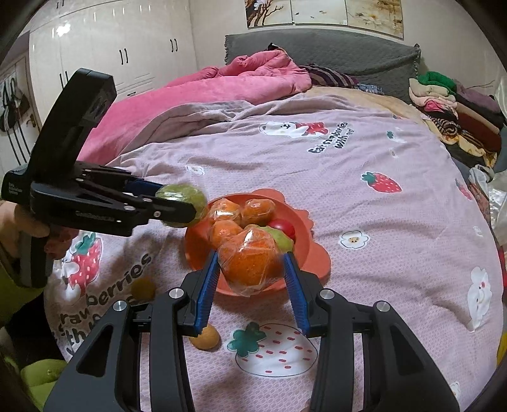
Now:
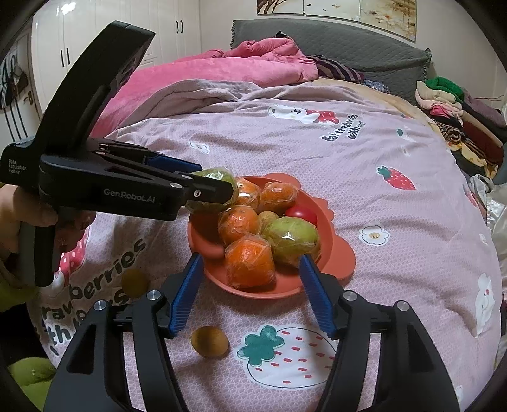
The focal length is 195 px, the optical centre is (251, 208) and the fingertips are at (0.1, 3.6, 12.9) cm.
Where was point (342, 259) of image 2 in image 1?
[318, 263]
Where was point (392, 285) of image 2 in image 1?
[370, 285]
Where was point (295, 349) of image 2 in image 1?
[276, 342]
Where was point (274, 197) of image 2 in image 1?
[254, 212]
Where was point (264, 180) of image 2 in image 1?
[250, 197]
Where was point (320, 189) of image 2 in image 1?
[303, 201]
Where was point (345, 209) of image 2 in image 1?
[326, 217]
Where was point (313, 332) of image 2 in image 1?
[292, 328]
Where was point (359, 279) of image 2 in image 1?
[335, 280]
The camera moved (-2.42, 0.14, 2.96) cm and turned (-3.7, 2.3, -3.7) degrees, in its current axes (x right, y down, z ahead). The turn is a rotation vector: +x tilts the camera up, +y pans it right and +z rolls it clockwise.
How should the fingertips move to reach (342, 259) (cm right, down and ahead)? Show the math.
In image 1: (318, 263)
Lens distortion: too large to triangulate
Depth ≈ 14.3 cm
Right of the camera ≈ 7.4 cm
Down from the camera ≈ 4.1 cm
Offset = (right, down, depth) − fingertips = (7.4, 4.1, 14.3) − (0.1, 3.6, 12.9) = (7.3, 0.5, 1.4) cm
Between the fingers? no
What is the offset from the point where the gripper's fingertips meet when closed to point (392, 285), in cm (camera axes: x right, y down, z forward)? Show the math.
In image 1: (370, 285)
Lens distortion: too large to triangulate
Depth ≈ 13.2 cm
Right of the camera ≈ 12.9 cm
Down from the camera ≈ 7.0 cm
Offset = (right, down, depth) − fingertips = (12.9, 7.0, 13.2) − (0.1, 3.6, 12.9) = (12.8, 3.4, 0.3) cm
Between the fingers? no
